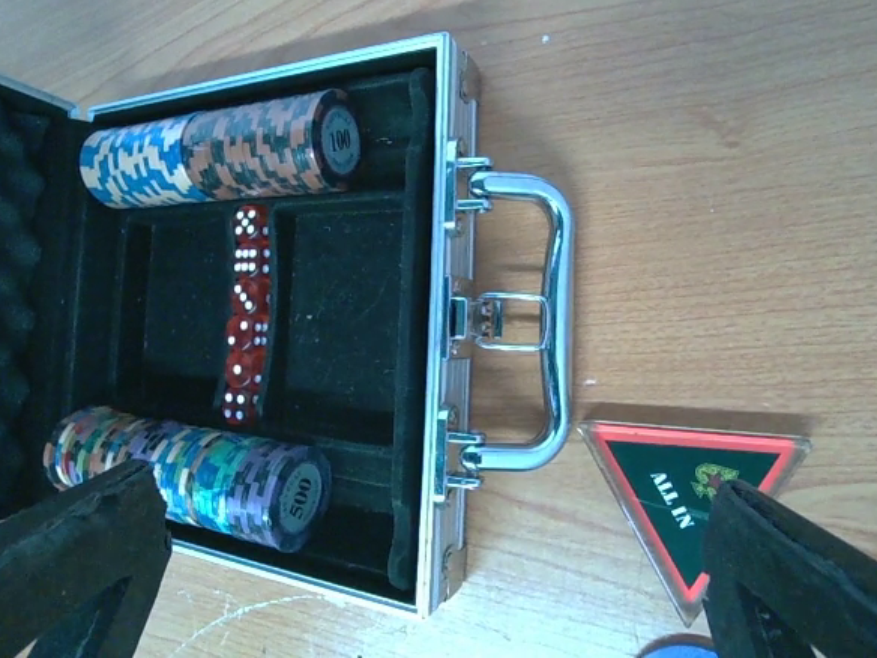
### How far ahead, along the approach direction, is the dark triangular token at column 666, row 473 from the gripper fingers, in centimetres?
7.5

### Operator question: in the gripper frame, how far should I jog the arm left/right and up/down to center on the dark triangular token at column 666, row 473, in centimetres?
7.5 right; 6.8 down

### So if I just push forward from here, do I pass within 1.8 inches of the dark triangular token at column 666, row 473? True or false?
false

